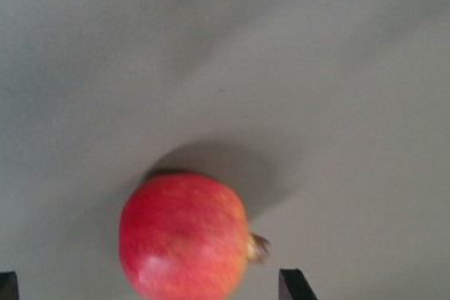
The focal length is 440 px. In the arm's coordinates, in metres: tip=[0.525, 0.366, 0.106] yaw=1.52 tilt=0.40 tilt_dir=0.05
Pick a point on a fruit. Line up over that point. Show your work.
Fruit: pixel (185, 242)
Spot straight below the gripper: (149, 127)
Error right in the picture: about 0.018 m
Error up in the picture: about -0.033 m
Picture right, in the arm's axes = (cos(yaw), sin(yaw)) = (cos(1.52), sin(1.52)) = (0.051, 0.999)
Picture up, in the arm's axes = (-sin(yaw), cos(yaw)) = (-0.999, 0.051)
Move = error right * picture right + error up * picture up = 0.018 * (0.051, 0.999) + (-0.033) * (-0.999, 0.051) = (0.034, 0.016) m
Target = tip + move = (0.525, 0.366) + (0.034, 0.016) = (0.559, 0.382) m
Distance to move = sqrt(0.034^2 + 0.016^2) = 0.038 m
Already lined up (within 0.02 m)? 0.038 >= 0.02, so no
